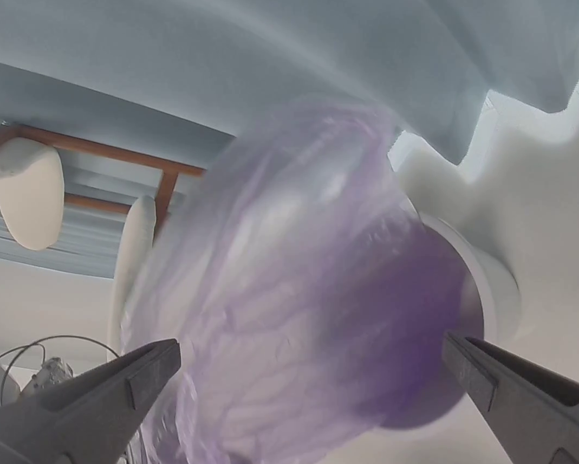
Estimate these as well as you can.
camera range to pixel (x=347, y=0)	201 mm
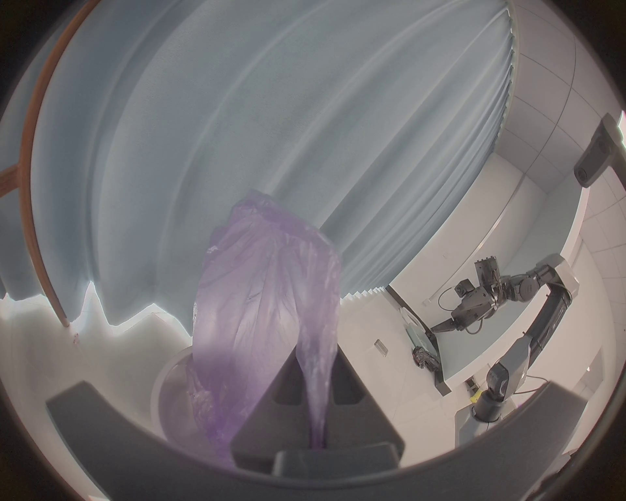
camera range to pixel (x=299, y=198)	357 mm
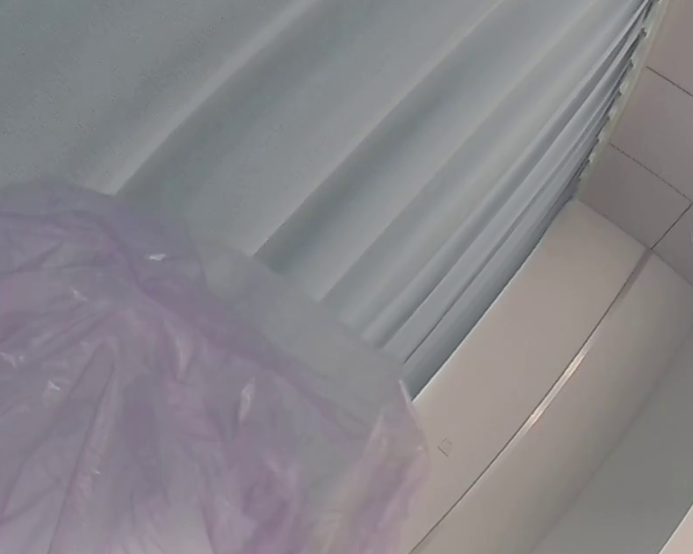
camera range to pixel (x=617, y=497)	1885 mm
